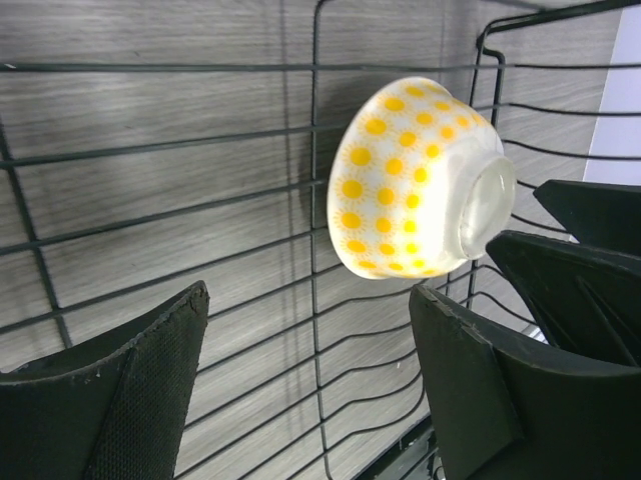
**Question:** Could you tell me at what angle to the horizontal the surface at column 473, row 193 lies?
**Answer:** 4°

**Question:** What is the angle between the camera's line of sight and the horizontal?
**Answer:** 46°

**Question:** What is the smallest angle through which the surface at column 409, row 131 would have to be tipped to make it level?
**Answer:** 61°

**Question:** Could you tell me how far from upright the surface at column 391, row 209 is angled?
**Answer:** 34°

